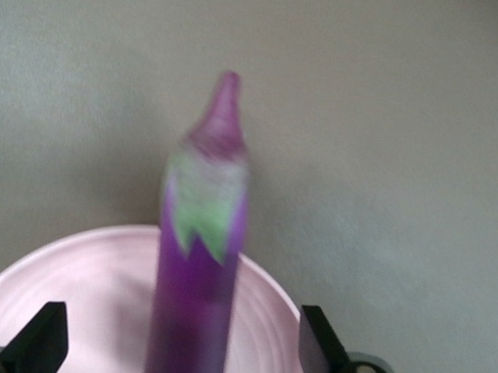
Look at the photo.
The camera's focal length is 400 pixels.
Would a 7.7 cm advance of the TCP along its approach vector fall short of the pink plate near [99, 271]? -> no
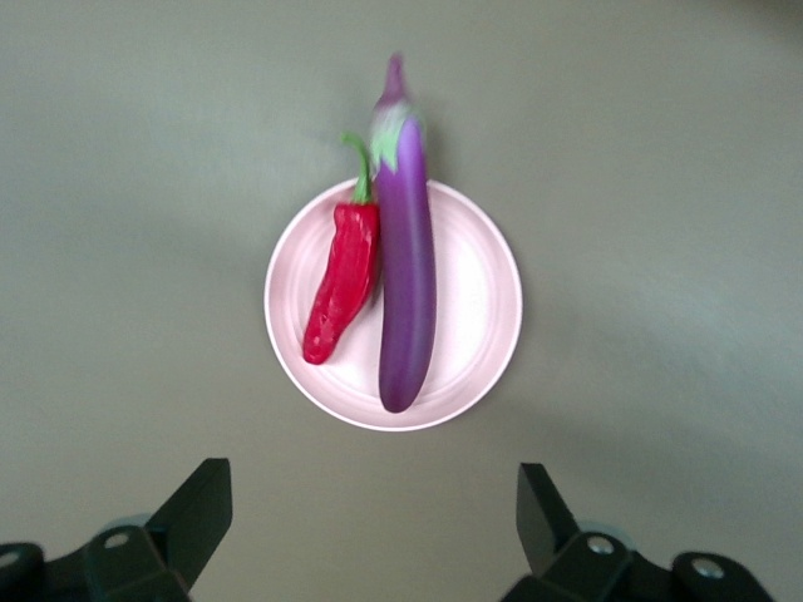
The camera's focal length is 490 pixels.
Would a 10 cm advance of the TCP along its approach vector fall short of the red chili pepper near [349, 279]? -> yes
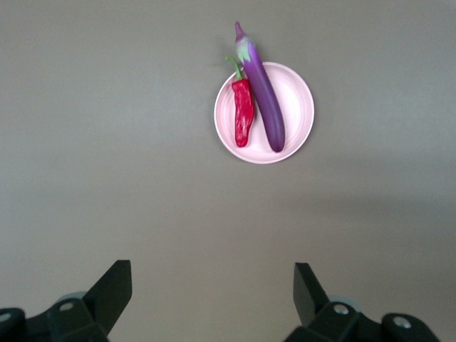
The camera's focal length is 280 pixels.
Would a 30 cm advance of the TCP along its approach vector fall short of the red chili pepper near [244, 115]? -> yes
